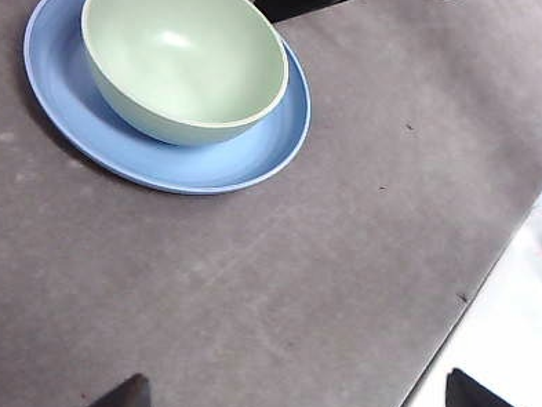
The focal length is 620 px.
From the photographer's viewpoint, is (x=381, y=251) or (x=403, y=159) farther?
(x=403, y=159)

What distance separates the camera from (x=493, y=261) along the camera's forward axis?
50.2 centimetres

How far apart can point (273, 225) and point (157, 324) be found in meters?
0.113

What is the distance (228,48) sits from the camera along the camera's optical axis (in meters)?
0.486

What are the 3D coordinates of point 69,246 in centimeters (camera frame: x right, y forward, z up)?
(-12.0, 37.9, -2.6)

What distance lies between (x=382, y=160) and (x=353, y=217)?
7.0cm

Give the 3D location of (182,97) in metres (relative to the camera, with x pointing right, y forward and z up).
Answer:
(-0.064, 0.468, 0.078)

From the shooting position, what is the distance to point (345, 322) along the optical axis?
0.422 meters

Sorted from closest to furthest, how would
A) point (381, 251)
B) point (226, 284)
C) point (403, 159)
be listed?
point (226, 284)
point (381, 251)
point (403, 159)

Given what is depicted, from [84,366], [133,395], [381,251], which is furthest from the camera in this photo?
[381,251]

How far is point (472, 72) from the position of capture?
0.627m

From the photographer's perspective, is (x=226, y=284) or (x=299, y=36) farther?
(x=299, y=36)

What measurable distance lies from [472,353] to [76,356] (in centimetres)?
27.3

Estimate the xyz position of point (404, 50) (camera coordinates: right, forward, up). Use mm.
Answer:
(128, 605, 146)

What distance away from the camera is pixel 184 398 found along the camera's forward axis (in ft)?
1.168

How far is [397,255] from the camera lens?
46.9cm

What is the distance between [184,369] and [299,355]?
76mm

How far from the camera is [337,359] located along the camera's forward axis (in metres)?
0.404

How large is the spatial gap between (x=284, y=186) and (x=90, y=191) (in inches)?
5.45

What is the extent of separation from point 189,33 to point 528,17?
0.435m

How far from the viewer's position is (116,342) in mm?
359

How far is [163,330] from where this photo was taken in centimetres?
37.3

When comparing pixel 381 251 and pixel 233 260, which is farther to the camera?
pixel 381 251
